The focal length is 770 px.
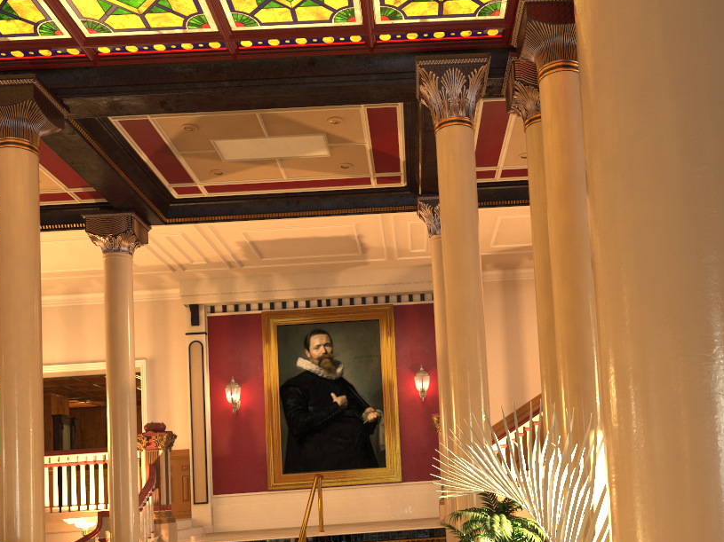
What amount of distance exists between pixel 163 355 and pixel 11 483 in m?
8.88

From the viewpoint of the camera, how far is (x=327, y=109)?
884 cm

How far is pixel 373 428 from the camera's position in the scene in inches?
574

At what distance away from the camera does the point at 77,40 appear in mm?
7507

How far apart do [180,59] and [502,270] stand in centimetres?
898

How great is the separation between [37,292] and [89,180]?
2697 millimetres

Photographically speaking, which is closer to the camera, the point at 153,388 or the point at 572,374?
the point at 572,374

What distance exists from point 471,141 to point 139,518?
262 inches

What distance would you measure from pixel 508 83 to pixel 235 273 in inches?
334

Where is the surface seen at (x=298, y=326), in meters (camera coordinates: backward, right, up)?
(-15.24, -1.21, -1.09)

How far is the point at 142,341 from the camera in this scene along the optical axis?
15653 mm

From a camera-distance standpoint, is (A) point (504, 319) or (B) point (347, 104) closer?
(B) point (347, 104)

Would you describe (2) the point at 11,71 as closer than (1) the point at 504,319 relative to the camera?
Yes

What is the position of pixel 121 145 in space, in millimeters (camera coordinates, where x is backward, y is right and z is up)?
(-9477, -2681, 1328)

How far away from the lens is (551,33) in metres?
6.52

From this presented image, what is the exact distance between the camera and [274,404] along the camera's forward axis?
14.8 metres

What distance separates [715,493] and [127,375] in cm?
990

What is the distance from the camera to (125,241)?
421 inches

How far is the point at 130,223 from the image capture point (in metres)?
10.6

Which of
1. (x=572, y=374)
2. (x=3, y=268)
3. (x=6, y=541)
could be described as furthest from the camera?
(x=3, y=268)

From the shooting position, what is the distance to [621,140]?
4.13 ft

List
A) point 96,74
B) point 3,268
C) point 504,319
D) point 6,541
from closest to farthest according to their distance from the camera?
point 6,541, point 3,268, point 96,74, point 504,319

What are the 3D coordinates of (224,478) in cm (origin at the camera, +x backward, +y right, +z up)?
(-1455, -259, -391)
